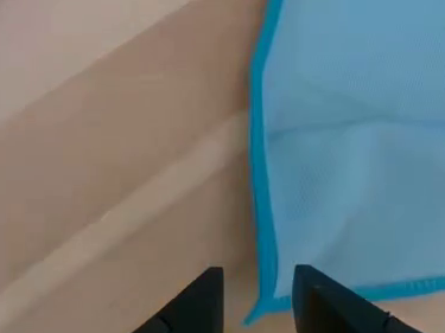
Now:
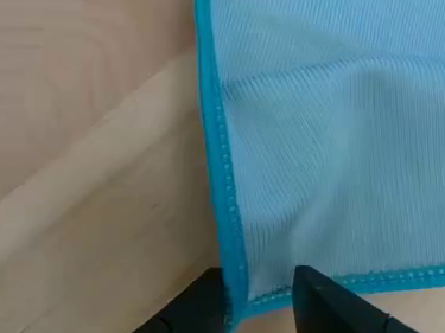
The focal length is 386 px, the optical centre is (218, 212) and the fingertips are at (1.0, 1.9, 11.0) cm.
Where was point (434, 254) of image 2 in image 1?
[425, 268]
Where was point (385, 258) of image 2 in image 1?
[387, 271]
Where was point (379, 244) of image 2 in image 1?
[383, 259]
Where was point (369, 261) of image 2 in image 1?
[374, 272]
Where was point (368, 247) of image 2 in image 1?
[374, 261]
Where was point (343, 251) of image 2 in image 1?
[354, 264]
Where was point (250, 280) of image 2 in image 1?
[277, 281]
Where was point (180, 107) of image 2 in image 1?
[233, 151]
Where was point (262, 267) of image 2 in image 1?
[286, 271]
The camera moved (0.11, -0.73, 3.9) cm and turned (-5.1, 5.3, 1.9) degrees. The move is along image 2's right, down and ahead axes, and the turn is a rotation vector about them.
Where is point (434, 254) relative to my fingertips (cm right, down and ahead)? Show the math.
Match in image 1: (425, 268)
Lens distortion: small
Without the rotation = (425, 268) rotated by (5.1, -5.3, -1.9) degrees = (381, 226)
Parallax in x = 381 − 434 = -53 px
Pixels from centre = 381 − 218 = 163 px
Depth = (focal length × move right − pixels from centre × move ahead) ÷ parallax = (386 × 0.11 − 163 × 3.9) ÷ (-53) = (42.46 − 635.7) ÷ (-53) = -593.24 ÷ (-53) = 11.2 cm
Right of the camera = (x − centre x) × depth ÷ focal length = (434 − 218) × 11.2 ÷ 386 = 6.3 cm
Down from the camera = (y − centre y) × depth ÷ focal length = (254 − 212) × 11.2 ÷ 386 = 1.2 cm
Offset = (right, down, depth) − fingertips = (6.3, 1.2, 11.2) − (1.0, 1.9, 11.0) = (5.3, -0.7, 0.2) cm
Between the fingers? no
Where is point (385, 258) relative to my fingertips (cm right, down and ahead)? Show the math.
Match in image 1: (387, 271)
Lens distortion: small
Without the rotation = (387, 271) rotated by (5.1, -5.3, -1.9) degrees = (346, 230)
Parallax in x = 346 − 385 = -39 px
Pixels from centre = 346 − 218 = 128 px
Depth = (focal length × move right − pixels from centre × move ahead) ÷ parallax = (386 × 0.11 − 128 × 3.9) ÷ (-39) = (42.46 − 499.2) ÷ (-39) = -456.74 ÷ (-39) = 11.7 cm
Right of the camera = (x − centre x) × depth ÷ focal length = (385 − 218) × 11.7 ÷ 386 = 5.1 cm
Down from the camera = (y − centre y) × depth ÷ focal length = (258 − 212) × 11.7 ÷ 386 = 1.4 cm
Offset = (right, down, depth) − fingertips = (5.1, 1.4, 11.7) − (1.0, 1.9, 11.0) = (4.1, -0.5, 0.7) cm
Between the fingers? maybe
